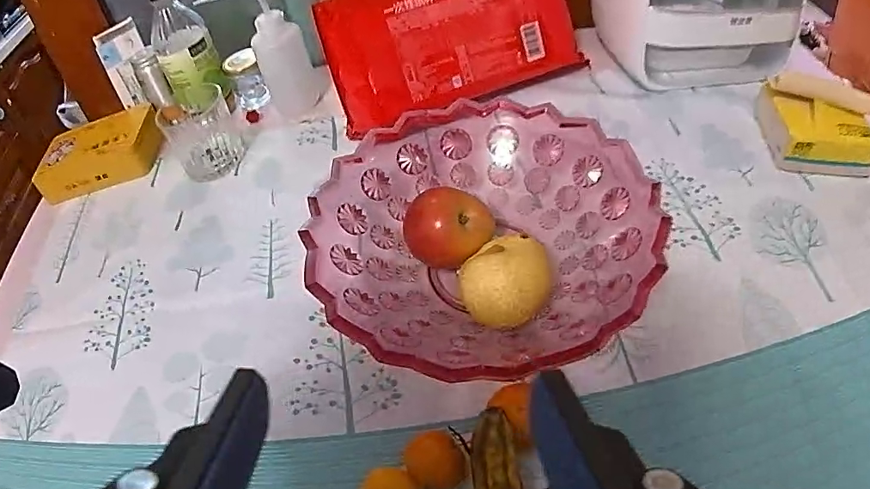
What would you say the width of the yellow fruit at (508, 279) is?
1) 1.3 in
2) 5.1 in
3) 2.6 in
3
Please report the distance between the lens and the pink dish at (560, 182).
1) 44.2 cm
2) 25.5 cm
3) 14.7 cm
1
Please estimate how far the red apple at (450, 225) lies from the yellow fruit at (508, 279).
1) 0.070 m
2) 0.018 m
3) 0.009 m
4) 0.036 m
1
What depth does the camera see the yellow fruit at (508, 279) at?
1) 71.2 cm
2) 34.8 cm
2
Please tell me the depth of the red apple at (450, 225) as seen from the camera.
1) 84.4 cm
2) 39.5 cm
2
